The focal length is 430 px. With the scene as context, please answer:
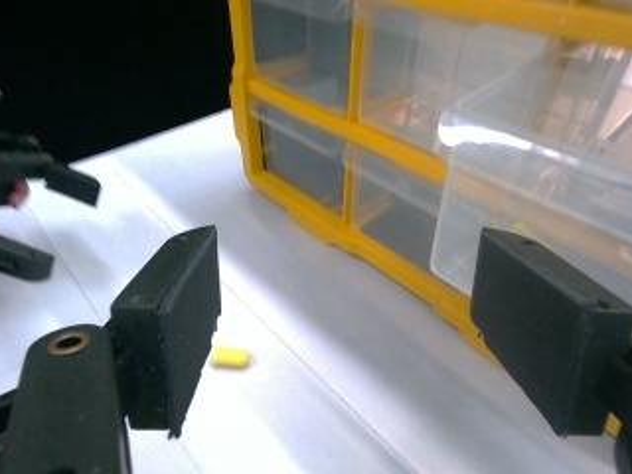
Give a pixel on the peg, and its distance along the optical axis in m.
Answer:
[230, 358], 0.289 m

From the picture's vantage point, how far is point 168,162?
0.496 meters

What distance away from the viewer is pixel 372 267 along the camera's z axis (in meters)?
0.368

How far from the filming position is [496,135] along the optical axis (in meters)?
0.134

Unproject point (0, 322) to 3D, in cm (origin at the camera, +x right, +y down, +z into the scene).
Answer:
(-24.1, 6.6, 32.1)

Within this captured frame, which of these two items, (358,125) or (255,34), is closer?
(358,125)

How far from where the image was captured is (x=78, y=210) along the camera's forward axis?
0.427 m

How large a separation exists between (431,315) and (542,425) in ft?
0.327

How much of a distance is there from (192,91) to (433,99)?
1.051 metres

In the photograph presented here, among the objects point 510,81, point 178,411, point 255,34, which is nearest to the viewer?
point 178,411

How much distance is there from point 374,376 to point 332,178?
16.2 cm

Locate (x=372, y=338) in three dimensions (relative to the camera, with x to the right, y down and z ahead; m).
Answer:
(0.041, 0.074, 0.314)

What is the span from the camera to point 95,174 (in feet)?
1.562

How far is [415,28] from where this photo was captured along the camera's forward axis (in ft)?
0.763

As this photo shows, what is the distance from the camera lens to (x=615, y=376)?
0.071 meters

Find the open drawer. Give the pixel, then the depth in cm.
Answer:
[581, 186], 12.3 cm

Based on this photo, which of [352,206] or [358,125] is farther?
[352,206]

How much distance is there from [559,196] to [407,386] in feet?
0.635

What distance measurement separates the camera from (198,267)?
0.278 feet
